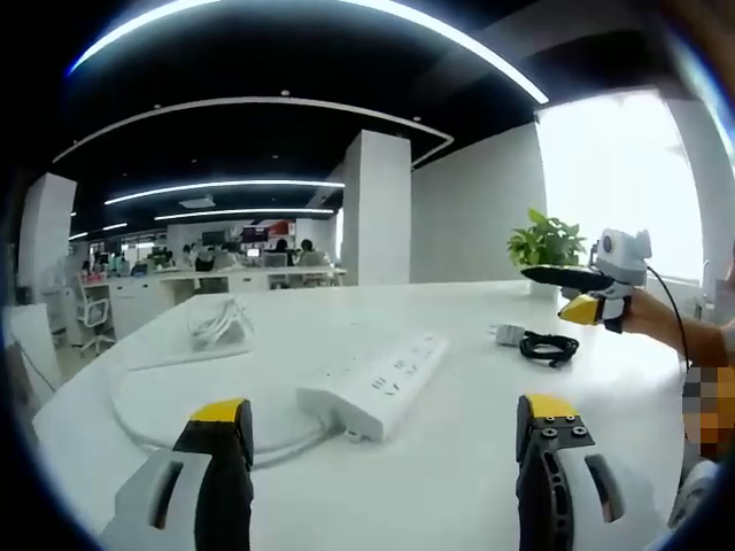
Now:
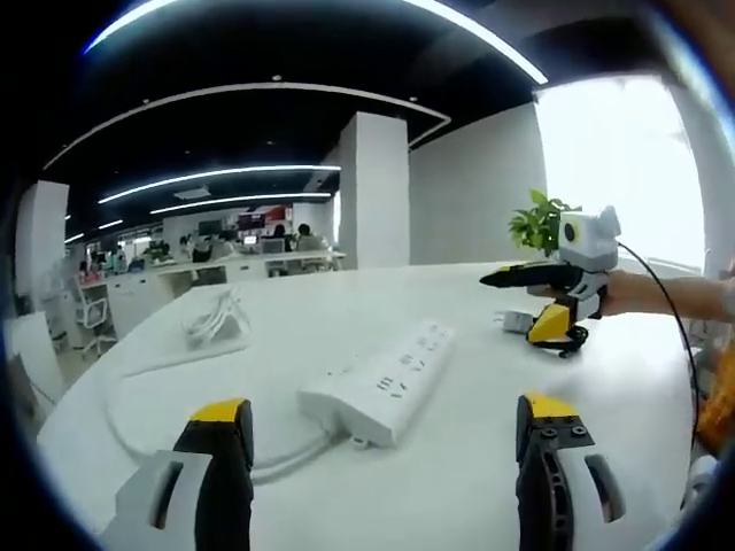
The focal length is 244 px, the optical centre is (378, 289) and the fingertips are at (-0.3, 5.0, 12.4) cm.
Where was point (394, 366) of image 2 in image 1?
[388, 369]
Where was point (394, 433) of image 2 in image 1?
[386, 427]
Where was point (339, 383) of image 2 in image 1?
[337, 382]
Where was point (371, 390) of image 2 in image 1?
[366, 389]
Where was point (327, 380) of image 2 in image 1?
[326, 380]
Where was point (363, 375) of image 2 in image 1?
[359, 376]
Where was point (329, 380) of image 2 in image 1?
[327, 380]
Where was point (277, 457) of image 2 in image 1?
[278, 443]
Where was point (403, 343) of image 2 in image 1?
[398, 351]
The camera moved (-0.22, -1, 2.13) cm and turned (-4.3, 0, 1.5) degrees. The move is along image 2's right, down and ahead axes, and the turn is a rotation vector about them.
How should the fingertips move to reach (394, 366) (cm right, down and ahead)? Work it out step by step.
In image 1: (388, 369)
Lens distortion: small
Corrected for the turn = (388, 369) rotated by (4.3, 0, -1.5) degrees = (390, 349)
Shift in y = 349 - 366 = -17 px
Pixels from centre = 349 - 289 = 60 px
Depth = (focal length × move down - pixels from centre × move ahead) / shift = (244 × (-1) - 60 × 2.13) / (-17) = (-244 - 127.8) / (-17) = -371.8 / (-17) = 21.9 cm
Right of the camera ≈ 1.5 cm
Down from the camera ≈ 7.2 cm
From the fingertips = (right, down, depth) - fingertips = (1.5, 7.2, 21.9) - (-0.3, 5.0, 12.4) = (1.8, 2.2, 9.5) cm
Between the fingers? no
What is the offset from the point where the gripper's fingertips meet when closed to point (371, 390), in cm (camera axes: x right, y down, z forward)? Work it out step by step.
In image 1: (366, 389)
Lens distortion: small
Corrected for the turn = (366, 389) rotated by (4.3, 0, -1.5) degrees = (369, 368)
Shift in y = 368 - 390 = -22 px
Pixels from centre = 368 - 289 = 79 px
Depth = (focal length × move down - pixels from centre × move ahead) / shift = (244 × (-1) - 79 × 2.13) / (-22) = (-244 - 168.27) / (-22) = -412.27 / (-22) = 18.7 cm
Right of the camera ≈ -0.6 cm
Down from the camera ≈ 8.3 cm
From the fingertips = (right, down, depth) - fingertips = (-0.6, 8.3, 18.7) - (-0.3, 5.0, 12.4) = (-0.3, 3.3, 6.3) cm
Between the fingers? no
